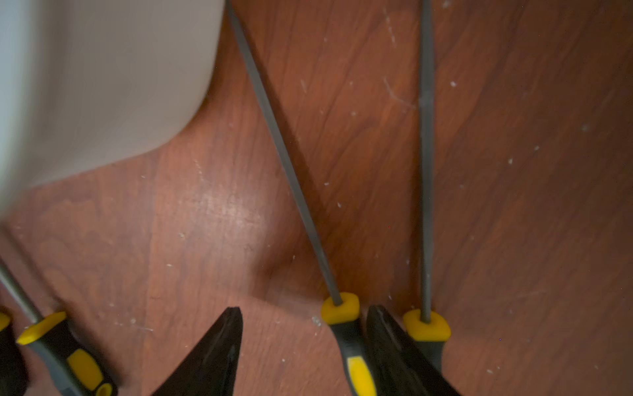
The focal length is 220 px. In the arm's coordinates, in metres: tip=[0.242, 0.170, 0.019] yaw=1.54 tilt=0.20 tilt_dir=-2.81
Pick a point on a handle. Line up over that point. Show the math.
Handle: at (80, 378)
Going straight down, the gripper lands at: (311, 303)
Offset right in the image ≈ -0.123 m
Offset up in the image ≈ -0.047 m
Image right, in the arm's axes = (cos(yaw), sin(yaw)) = (cos(1.54), sin(1.54)) = (0.031, 1.000)
Image up, in the arm's axes = (-sin(yaw), cos(yaw)) = (-1.000, 0.031)
Move = offset right × image right + offset up × image up = -0.123 × (0.031, 1.000) + (-0.047) × (-1.000, 0.031) = (0.043, -0.124) m
New position = tip + move = (0.242, 0.170) + (0.043, -0.124) = (0.285, 0.046) m
Length of the move = √(0.043² + (-0.124)²) = 0.131 m
Lined up to begin with (within 0.02 m)? 0.131 ≥ 0.02, so no
